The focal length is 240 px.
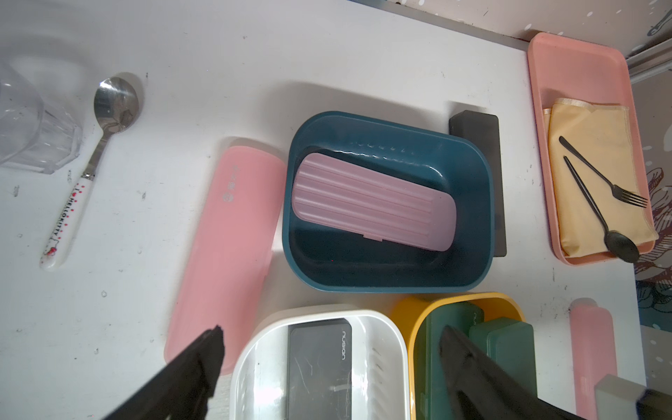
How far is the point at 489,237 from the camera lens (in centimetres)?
27.4

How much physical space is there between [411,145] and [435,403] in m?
0.27

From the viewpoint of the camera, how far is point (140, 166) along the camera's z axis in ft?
0.80

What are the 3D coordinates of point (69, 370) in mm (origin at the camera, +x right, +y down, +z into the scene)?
(-237, 141, 213)

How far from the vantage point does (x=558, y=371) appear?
14.87 inches

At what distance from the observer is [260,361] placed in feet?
0.84

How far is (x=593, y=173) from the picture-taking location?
1.424 ft

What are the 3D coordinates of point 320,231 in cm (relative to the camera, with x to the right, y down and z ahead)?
(-1.4, 3.0, 28.4)

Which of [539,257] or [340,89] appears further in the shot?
[539,257]

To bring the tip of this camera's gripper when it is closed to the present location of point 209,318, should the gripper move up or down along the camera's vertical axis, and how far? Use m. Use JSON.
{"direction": "down", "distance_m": 0.055}

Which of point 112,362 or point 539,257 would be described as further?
point 539,257

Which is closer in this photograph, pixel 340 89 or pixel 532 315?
pixel 340 89

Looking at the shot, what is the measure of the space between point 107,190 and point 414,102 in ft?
1.26

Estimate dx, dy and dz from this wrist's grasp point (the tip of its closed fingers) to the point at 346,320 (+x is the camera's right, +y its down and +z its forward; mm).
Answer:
(16, 70, 168)

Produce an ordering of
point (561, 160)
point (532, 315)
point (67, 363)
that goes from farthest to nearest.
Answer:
point (561, 160) > point (532, 315) > point (67, 363)

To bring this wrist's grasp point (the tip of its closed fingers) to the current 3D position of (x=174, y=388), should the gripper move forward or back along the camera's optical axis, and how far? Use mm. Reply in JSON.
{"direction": "back", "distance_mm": 30}

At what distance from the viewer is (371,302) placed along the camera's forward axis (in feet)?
0.97

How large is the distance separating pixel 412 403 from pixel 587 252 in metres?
0.42

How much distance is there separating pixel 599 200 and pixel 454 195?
1.122 feet

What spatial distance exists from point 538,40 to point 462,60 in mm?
175

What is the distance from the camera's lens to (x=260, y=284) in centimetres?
25.2

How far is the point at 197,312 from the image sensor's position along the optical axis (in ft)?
0.76

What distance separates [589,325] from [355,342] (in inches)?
15.94

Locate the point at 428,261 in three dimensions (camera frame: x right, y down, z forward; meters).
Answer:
(0.130, 0.071, 0.319)

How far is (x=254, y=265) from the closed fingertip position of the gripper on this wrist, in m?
0.18

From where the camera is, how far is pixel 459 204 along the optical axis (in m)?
0.31

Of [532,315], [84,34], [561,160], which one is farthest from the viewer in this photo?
[561,160]
